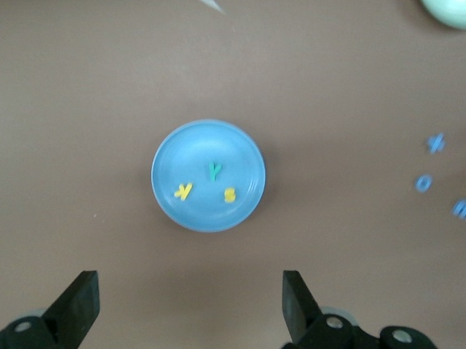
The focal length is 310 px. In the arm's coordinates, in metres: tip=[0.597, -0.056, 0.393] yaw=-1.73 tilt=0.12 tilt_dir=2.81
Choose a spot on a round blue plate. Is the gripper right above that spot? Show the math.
Round blue plate: at (193, 152)
Going straight down, the gripper lands at: (209, 149)
Gap right in the image ≈ -0.030 m
Gap up in the image ≈ -0.004 m
Image right, in the arm's axes = (cos(yaw), sin(yaw)) = (cos(-1.73), sin(-1.73)) = (-0.159, -0.987)
Image up, in the arm's axes = (-sin(yaw), cos(yaw)) = (0.987, -0.159)
Move = gap right × image right + gap up × image up = -0.030 × (-0.159, -0.987) + (-0.004) × (0.987, -0.159) = (0.001, 0.030) m
Goal = tip + move = (0.597, -0.056) + (0.001, 0.030) = (0.598, -0.026) m
Distance to move = √(0.001² + 0.030²) = 0.030 m
Lined up (within 0.02 m)? 0.030 ≥ 0.02, so no
